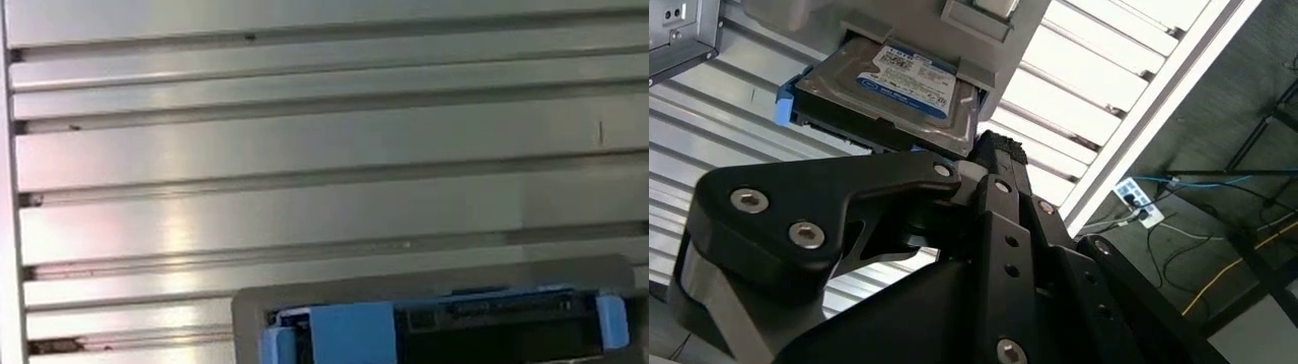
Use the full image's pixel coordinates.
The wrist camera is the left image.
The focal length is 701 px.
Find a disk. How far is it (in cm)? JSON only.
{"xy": [352, 338], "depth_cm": 21.7}
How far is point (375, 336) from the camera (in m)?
0.22
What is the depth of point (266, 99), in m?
0.38
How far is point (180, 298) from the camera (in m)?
0.38
